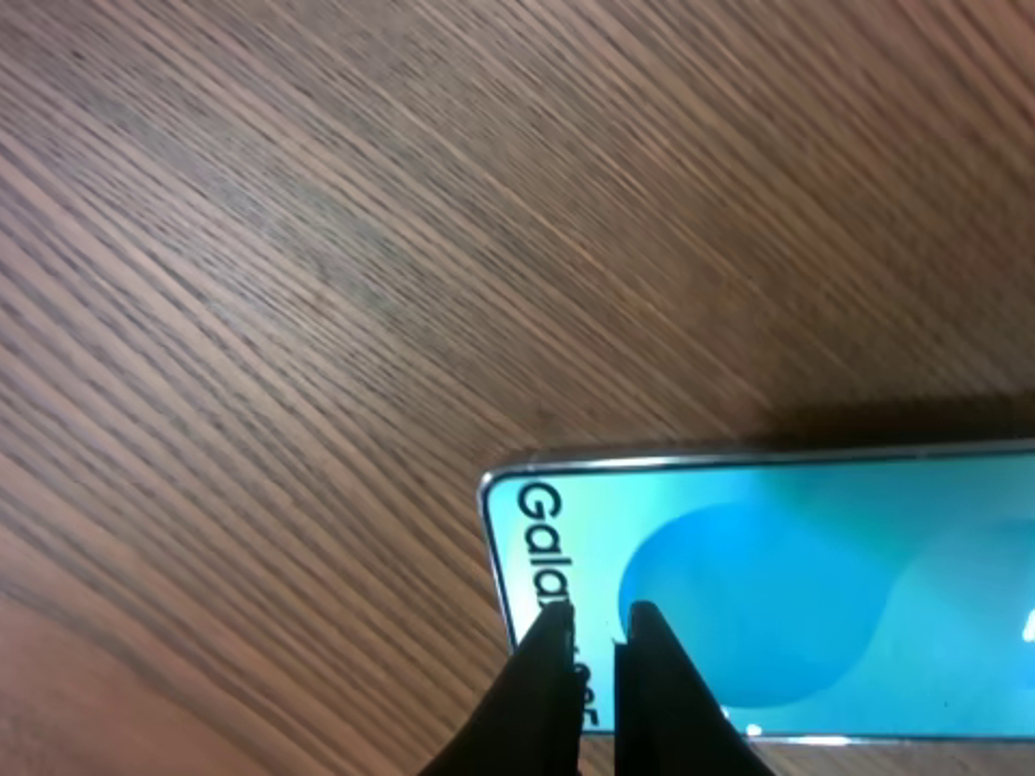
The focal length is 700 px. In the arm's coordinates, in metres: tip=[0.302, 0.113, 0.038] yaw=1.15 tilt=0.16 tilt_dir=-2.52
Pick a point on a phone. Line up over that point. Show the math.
Phone: at (1010, 589)
Going straight down, the gripper lands at: (637, 483)
Error right in the picture ≈ 0.071 m
Error up in the picture ≈ -0.016 m
Picture right, in the arm's axes = (cos(yaw), sin(yaw)) = (cos(1.15), sin(1.15)) = (0.408, 0.913)
Picture up, in the arm's axes = (-sin(yaw), cos(yaw)) = (-0.913, 0.408)
Move = error right × picture right + error up × picture up = 0.071 × (0.408, 0.913) + (-0.016) × (-0.913, 0.408) = (0.044, 0.058) m
Goal = tip + move = (0.302, 0.113) + (0.044, 0.058) = (0.346, 0.171) m
Length of the move = √(0.044² + 0.058²) = 0.073 m
Lined up already (within 0.02 m)? 0.073 ≥ 0.02, so no
